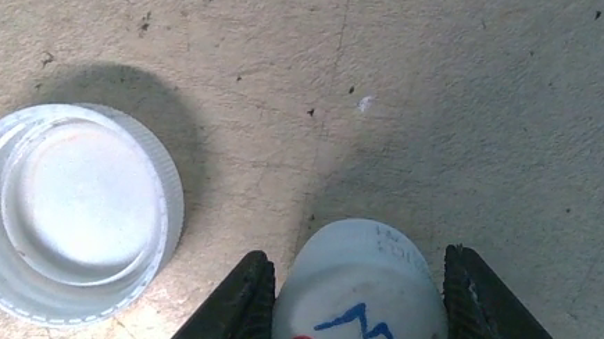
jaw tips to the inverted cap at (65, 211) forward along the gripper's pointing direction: 1.2 centimeters
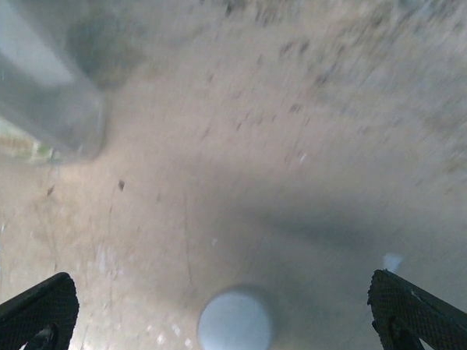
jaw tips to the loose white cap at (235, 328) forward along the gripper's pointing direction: 3.4 centimeters
